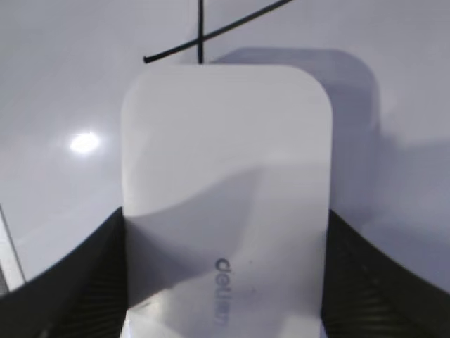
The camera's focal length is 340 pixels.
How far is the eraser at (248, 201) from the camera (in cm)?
10.1
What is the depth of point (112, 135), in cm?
14.9
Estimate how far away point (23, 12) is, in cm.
14.7
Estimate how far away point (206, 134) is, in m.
0.100
